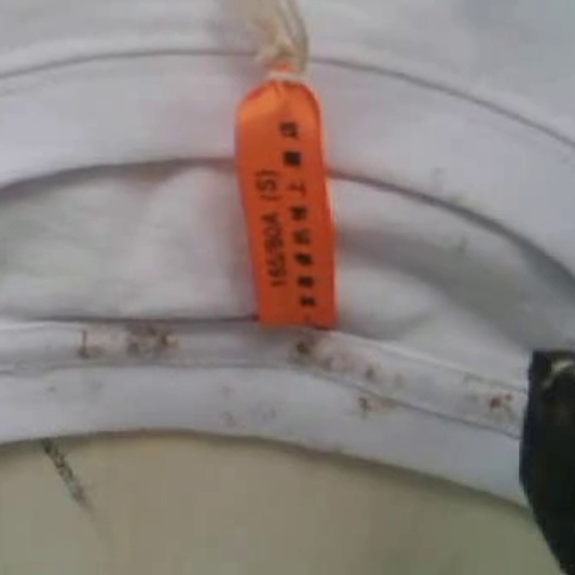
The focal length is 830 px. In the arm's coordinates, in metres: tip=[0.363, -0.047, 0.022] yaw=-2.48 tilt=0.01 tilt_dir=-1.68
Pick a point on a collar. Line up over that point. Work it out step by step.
Collar: at (160, 355)
Where the gripper would land: (198, 309)
Gap right in the picture ≈ -0.007 m
Gap up in the picture ≈ -0.009 m
Picture right, in the arm's axes = (cos(yaw), sin(yaw)) = (cos(-2.48), sin(-2.48)) = (-0.789, -0.614)
Picture up, in the arm's axes = (-sin(yaw), cos(yaw)) = (0.614, -0.789)
Move = gap right × picture right + gap up × picture up = -0.007 × (-0.789, -0.614) + (-0.009) × (0.614, -0.789) = (0.000, 0.011) m
Target = tip + move = (0.363, -0.047) + (0.000, 0.011) = (0.363, -0.036) m
Length of the move = √(0.000² + 0.011²) = 0.011 m
Lined up already (within 0.02 m)? 0.011 < 0.02, so yes
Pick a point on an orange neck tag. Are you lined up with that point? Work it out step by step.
Orange neck tag: at (284, 204)
Where the gripper would land: (198, 309)
Gap right in the picture ≈ 0.013 m
Gap up in the picture ≈ 0.024 m
Picture right, in the arm's axes = (cos(yaw), sin(yaw)) = (cos(-2.48), sin(-2.48)) = (-0.789, -0.614)
Picture up, in the arm's axes = (-sin(yaw), cos(yaw)) = (0.614, -0.789)
Move = gap right × picture right + gap up × picture up = 0.013 × (-0.789, -0.614) + 0.024 × (0.614, -0.789) = (0.004, -0.027) m
Target = tip + move = (0.363, -0.047) + (0.004, -0.027) = (0.367, -0.074) m
Length of the move = √(0.004² + (-0.027)²) = 0.027 m
Lined up (within 0.02 m)? 0.027 ≥ 0.02, so no
